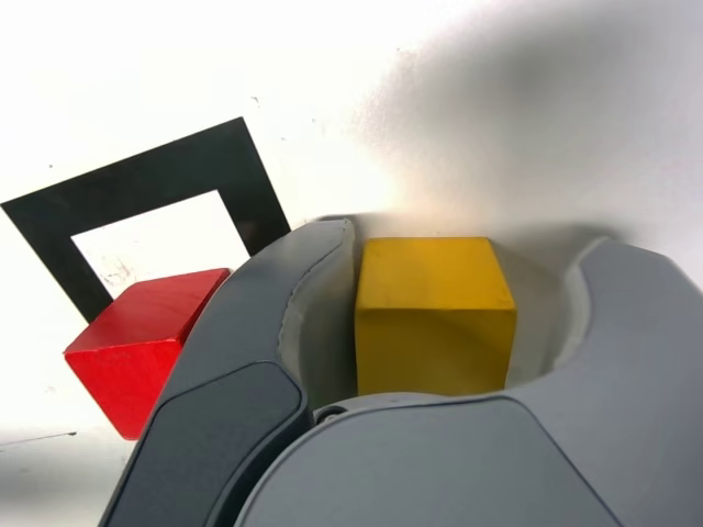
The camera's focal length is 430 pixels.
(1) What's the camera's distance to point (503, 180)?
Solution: 5.0 inches
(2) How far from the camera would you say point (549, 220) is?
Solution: 5.2 inches
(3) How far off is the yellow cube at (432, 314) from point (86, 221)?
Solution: 4.9 inches
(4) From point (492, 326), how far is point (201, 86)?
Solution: 4.1 inches
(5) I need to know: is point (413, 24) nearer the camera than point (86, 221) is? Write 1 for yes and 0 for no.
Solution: 1
